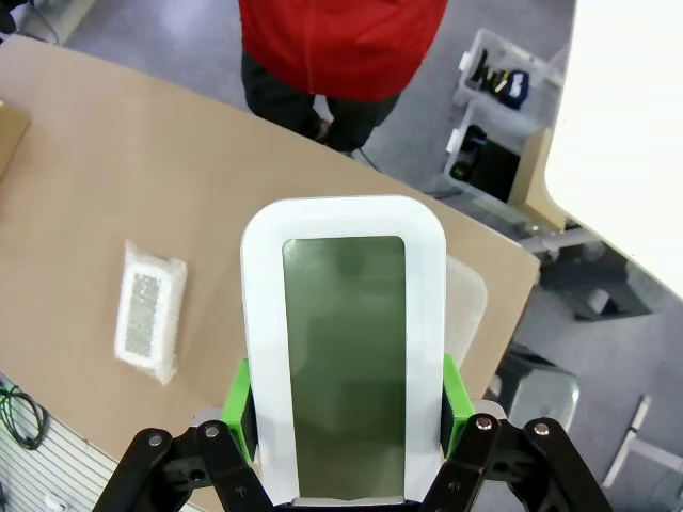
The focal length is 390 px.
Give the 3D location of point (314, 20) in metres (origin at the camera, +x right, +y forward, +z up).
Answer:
(-0.040, 0.474, 0.345)

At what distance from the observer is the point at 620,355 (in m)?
1.491

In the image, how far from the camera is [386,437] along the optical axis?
11.6 cm

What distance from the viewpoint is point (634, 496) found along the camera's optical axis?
1459mm

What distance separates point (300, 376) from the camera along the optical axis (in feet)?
0.377

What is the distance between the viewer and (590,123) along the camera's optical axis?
0.584 m

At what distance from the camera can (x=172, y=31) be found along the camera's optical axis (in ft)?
4.764

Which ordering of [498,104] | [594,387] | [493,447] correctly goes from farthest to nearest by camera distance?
1. [594,387]
2. [498,104]
3. [493,447]

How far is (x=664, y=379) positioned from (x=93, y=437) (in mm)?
2387

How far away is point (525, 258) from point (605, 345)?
1.368m

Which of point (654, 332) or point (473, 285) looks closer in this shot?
point (473, 285)

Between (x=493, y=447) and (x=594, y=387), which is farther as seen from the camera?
(x=594, y=387)

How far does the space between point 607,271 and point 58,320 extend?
1.465 m

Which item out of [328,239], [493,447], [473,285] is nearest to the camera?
[493,447]

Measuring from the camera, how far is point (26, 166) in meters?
0.518

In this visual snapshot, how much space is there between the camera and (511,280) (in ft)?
1.829

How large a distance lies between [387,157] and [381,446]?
57.90 inches

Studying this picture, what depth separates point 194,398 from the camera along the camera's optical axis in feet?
1.713

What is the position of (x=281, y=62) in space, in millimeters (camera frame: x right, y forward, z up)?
(-109, 623, 361)

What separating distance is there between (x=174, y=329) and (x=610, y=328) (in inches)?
70.62

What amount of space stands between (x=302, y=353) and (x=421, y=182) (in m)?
1.465

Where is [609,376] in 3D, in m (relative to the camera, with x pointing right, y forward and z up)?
(1.264, 1.483, -0.524)
